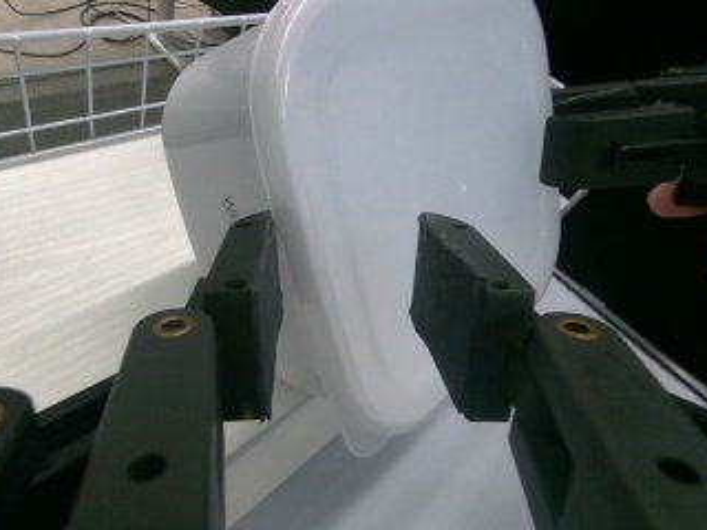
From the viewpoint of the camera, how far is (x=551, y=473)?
0.230 ft

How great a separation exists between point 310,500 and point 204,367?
0.31 meters

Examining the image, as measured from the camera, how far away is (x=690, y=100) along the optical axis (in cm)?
19.5

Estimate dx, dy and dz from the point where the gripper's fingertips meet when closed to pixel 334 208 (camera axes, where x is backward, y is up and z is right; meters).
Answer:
(-0.011, 0.016, -0.006)

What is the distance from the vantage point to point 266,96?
108 mm

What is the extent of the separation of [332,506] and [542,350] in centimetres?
31.5

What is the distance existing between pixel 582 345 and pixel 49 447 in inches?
2.97

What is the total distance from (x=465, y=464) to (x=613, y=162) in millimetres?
303

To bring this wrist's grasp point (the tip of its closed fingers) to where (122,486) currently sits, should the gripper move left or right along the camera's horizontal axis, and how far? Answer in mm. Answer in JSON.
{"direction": "left", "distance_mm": 23}

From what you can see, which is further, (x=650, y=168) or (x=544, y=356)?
(x=650, y=168)

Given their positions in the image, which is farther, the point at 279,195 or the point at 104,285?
the point at 104,285

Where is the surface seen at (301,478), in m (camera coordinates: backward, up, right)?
(-0.345, -0.155, -0.038)

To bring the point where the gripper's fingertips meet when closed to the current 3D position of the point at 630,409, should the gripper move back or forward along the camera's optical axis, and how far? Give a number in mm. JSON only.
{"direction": "back", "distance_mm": 53}

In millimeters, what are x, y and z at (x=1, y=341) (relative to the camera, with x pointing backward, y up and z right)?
(-321, -54, -252)

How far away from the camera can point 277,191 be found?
4.52 inches

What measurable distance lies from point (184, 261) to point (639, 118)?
1.182ft

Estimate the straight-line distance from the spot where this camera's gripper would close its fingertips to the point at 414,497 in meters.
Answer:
0.31

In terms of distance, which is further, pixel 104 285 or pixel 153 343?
pixel 104 285

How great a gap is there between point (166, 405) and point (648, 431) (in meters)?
0.06

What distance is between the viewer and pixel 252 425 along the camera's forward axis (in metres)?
0.34

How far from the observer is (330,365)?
133 millimetres

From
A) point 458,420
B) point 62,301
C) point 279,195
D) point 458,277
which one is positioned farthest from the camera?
point 458,420

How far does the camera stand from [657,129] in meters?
0.17

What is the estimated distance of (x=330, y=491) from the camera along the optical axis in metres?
0.35

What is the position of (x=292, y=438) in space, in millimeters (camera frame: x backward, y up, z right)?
(-345, -126, -45)

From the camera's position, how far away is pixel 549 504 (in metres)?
0.07

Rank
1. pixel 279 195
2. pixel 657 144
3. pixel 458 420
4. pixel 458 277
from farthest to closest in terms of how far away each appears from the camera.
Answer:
pixel 458 420, pixel 657 144, pixel 279 195, pixel 458 277
